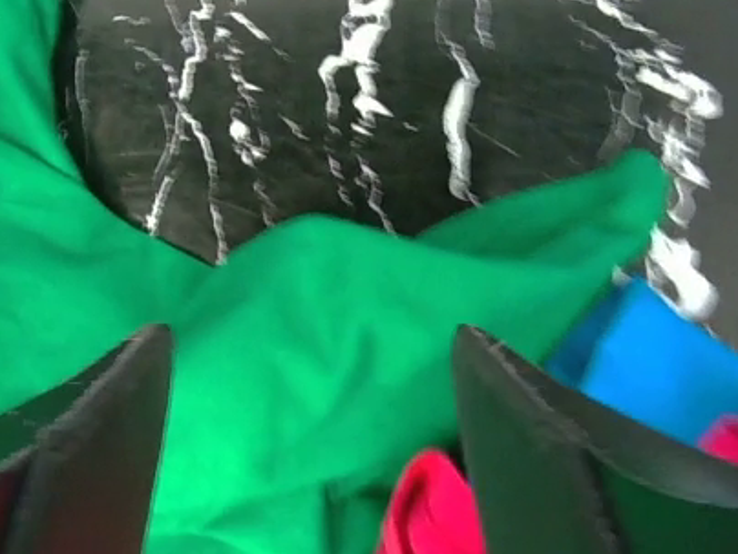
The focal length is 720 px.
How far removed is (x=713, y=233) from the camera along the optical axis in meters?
0.306

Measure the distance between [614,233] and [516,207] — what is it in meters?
0.042

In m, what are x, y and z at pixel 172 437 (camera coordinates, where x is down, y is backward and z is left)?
(0.059, -0.260, 0.072)

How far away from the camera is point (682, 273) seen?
0.308 m

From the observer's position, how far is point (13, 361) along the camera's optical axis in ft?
0.891

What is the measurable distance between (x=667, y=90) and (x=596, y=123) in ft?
0.104

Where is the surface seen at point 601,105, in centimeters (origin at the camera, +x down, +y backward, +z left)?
(-7.1, -30.1, -9.6)

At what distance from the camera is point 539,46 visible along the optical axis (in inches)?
11.78

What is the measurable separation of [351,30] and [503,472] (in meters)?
0.230

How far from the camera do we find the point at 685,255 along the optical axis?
30.7 cm

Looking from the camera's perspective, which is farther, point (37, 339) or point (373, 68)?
point (373, 68)

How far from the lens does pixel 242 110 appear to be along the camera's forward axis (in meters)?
0.304

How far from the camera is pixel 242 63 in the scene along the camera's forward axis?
11.87 inches

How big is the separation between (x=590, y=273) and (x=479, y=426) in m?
0.143

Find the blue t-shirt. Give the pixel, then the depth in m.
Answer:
(658, 353), 0.276 m

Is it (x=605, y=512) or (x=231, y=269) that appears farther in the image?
(x=231, y=269)

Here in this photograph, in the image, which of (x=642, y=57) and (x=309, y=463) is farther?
(x=642, y=57)

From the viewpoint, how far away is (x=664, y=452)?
0.282 ft
